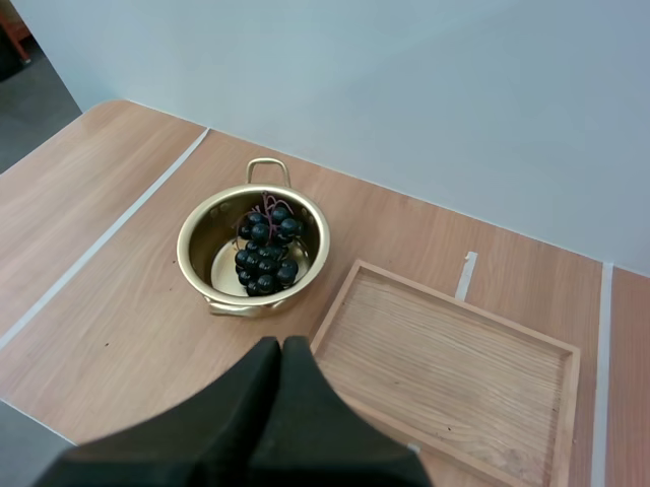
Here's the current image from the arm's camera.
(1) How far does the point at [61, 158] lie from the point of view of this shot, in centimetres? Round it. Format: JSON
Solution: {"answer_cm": 60}
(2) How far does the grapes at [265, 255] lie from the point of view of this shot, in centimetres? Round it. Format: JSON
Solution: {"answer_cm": 44}
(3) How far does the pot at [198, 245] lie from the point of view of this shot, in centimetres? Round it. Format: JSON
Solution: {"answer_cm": 46}
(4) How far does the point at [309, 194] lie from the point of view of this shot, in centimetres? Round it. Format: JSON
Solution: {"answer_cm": 57}
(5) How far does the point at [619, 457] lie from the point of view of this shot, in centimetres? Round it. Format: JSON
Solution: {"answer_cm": 38}
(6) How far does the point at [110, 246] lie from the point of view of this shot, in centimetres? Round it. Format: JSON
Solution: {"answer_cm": 51}
